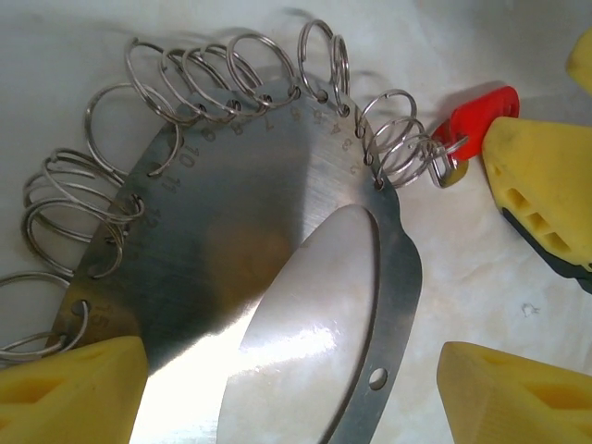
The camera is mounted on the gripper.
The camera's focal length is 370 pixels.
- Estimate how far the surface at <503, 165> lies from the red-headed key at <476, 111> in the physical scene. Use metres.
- That's roughly 0.024 m.
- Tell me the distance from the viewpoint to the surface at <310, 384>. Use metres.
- Around 0.130 m.
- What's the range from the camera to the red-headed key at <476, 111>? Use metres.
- 0.140 m.
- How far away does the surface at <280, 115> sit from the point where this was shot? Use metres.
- 0.113 m or so.
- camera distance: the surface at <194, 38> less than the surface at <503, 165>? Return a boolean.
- True
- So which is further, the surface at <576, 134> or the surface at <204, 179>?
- The surface at <576, 134>.
